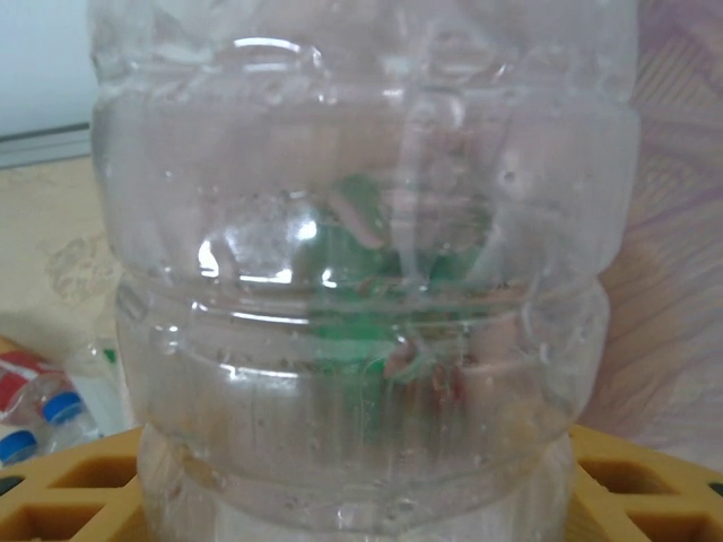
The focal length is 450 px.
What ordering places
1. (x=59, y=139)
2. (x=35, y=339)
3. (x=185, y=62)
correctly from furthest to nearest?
(x=59, y=139)
(x=35, y=339)
(x=185, y=62)

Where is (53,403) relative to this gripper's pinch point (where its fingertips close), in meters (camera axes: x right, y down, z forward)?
(-0.299, 0.098, 0.337)

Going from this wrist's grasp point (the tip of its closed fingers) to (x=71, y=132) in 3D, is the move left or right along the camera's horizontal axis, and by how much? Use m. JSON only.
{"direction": "left", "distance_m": 0.396}

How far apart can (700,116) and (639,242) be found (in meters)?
0.069

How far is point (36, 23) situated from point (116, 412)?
44.6 centimetres

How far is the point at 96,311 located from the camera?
1.638 feet

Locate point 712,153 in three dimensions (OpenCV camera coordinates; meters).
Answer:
(0.144, -0.047, 0.180)

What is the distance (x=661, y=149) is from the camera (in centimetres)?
20.7

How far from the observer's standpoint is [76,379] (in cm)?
42.0

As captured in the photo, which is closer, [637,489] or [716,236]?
[637,489]

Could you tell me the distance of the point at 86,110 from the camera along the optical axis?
640mm

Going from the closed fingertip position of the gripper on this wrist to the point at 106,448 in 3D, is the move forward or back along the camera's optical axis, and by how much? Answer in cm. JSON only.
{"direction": "back", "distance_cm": 2.1}

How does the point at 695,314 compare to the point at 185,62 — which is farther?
the point at 695,314

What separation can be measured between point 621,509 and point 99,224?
59.7 cm

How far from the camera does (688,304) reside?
0.199 metres

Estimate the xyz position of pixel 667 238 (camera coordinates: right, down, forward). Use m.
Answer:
(0.148, -0.014, 0.211)

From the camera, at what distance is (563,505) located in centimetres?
6.4

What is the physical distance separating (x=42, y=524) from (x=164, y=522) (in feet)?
0.051

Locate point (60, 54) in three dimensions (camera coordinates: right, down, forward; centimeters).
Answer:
(-36.8, -26.3, 54.4)

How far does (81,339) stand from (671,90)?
559 millimetres

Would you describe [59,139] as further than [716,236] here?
Yes

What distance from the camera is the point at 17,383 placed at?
0.421 meters

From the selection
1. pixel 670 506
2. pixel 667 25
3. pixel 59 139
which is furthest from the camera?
pixel 59 139

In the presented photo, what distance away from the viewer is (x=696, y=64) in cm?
18.2

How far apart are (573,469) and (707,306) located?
0.553 feet

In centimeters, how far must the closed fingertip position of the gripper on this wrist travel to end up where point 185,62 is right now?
14.4

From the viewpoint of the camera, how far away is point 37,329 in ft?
1.652
